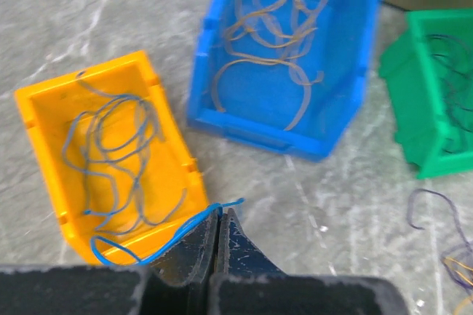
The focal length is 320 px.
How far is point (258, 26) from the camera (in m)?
0.39
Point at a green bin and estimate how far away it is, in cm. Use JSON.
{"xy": [451, 72], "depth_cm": 41.7}
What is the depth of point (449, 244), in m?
0.38
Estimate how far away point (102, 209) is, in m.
0.33
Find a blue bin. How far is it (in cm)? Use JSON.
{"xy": [258, 92], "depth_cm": 37.9}
